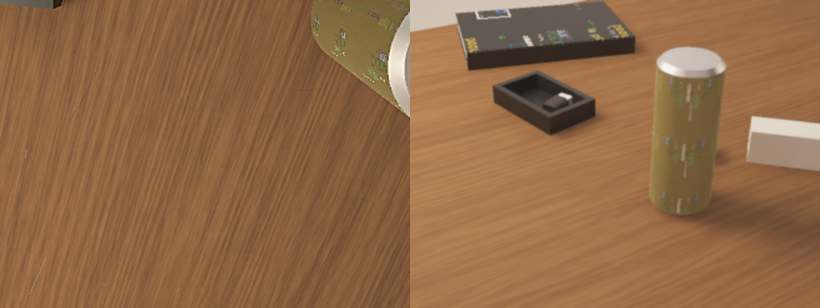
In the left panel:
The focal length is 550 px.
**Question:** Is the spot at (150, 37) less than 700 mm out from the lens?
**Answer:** yes

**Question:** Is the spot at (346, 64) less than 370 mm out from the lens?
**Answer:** yes

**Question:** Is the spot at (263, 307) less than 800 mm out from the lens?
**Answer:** yes

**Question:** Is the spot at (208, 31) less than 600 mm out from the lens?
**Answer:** yes

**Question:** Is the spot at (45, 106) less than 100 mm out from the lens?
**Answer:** no

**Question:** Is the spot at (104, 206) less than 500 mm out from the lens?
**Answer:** yes

